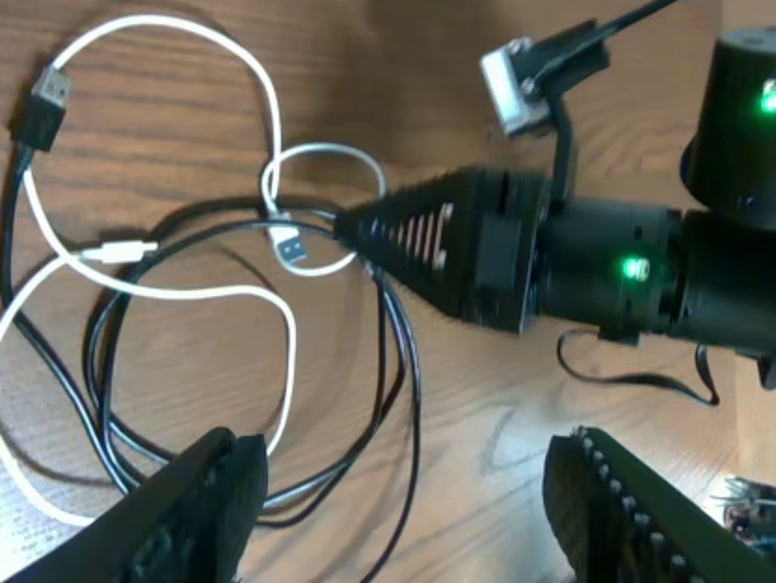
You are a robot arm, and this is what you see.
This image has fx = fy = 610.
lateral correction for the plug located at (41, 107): left
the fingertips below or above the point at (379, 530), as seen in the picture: above
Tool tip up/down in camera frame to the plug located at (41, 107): up
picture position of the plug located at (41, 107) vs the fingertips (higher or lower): higher
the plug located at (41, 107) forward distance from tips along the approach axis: 0.176 m
